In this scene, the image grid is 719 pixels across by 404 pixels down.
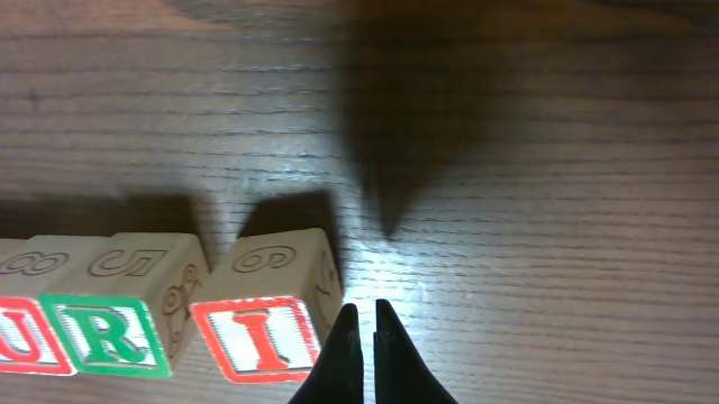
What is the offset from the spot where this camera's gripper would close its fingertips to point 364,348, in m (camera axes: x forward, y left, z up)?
(0.037, -0.003, -0.019)

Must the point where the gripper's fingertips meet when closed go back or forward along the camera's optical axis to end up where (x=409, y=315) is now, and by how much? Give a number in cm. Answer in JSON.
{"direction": "forward", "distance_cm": 2.7}

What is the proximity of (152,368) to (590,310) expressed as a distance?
13.2cm

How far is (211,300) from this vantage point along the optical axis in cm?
8.7

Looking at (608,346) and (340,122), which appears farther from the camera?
(608,346)

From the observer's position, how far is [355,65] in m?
0.089

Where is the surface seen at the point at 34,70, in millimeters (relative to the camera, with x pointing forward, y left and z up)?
(98, 87, 35)

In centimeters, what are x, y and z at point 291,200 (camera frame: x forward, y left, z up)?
(10.7, 1.9, 0.0)

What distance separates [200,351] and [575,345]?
0.136 m

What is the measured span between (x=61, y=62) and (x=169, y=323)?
7.6 centimetres

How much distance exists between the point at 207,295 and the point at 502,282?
85 millimetres

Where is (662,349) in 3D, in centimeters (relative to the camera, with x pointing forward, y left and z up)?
(11.8, -10.0, -4.9)

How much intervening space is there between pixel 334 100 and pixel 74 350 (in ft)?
0.328

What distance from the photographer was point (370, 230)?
0.109 m

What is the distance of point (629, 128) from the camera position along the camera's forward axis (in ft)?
0.292

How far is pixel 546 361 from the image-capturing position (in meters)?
0.125

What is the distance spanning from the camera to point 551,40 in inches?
3.25

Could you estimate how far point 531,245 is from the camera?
10.6 cm

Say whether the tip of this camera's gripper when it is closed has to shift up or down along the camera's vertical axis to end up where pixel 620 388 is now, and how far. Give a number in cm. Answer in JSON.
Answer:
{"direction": "down", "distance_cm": 3.2}

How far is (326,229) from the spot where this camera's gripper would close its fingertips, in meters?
0.032

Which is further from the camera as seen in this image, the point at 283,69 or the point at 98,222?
the point at 98,222

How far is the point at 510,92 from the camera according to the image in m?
0.088

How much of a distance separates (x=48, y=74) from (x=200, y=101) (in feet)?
0.140

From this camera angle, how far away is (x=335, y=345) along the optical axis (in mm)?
72

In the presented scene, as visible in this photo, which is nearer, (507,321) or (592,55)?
(592,55)
